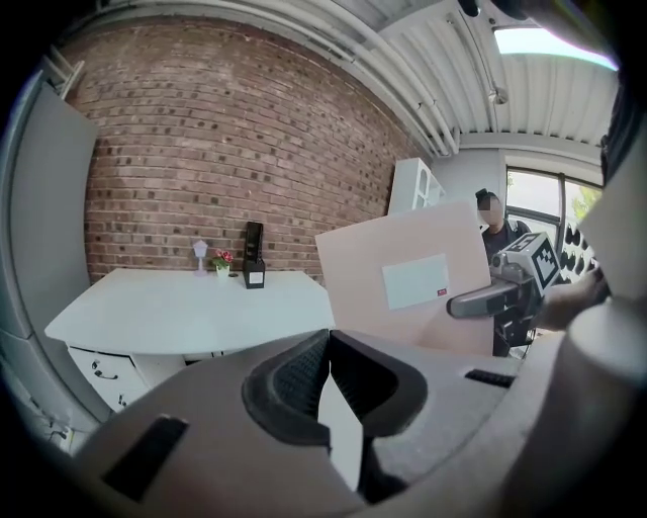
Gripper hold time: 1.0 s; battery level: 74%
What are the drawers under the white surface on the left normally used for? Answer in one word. Storage
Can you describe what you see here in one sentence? A white desk with a few small items on it stands against a wall, while a large pale pink panel is held up near a person on the right.
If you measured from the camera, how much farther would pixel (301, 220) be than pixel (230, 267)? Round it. ~19 cm
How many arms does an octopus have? An octopus has eight arms.
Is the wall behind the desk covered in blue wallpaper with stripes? No, it's bare reddish-brown brick.
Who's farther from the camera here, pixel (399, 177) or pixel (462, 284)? Pixel (399, 177)
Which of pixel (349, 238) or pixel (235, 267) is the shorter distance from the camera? Pixel (349, 238)
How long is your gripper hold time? 1.0 s
